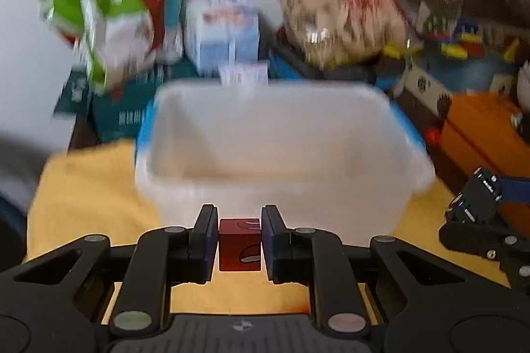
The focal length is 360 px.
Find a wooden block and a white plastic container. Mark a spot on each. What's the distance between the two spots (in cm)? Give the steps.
Wooden block: at (237, 235), depth ≈ 13.3 cm
White plastic container: at (329, 154), depth ≈ 48.1 cm
Offset across the image ≈ 12.3 cm
Depth offset = 48.1 - 13.3 = 34.8 cm
Total distance = √(offset across the image² + depth offset²) = √(12.3² + 34.8²) = 36.9 cm
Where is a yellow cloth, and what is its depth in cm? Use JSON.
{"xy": [86, 193], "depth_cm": 44.7}
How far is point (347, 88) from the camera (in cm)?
43.8
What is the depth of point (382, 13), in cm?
55.8
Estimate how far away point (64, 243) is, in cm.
37.9
